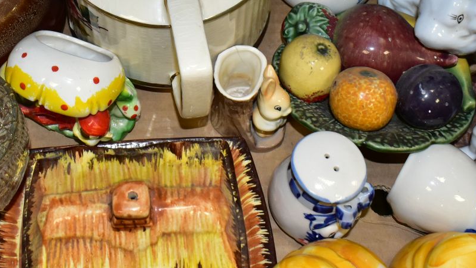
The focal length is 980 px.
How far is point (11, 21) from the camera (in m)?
0.697
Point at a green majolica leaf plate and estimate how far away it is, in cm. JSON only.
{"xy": [383, 135], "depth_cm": 69.5}
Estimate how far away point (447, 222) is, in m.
0.658
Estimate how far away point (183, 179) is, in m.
0.662
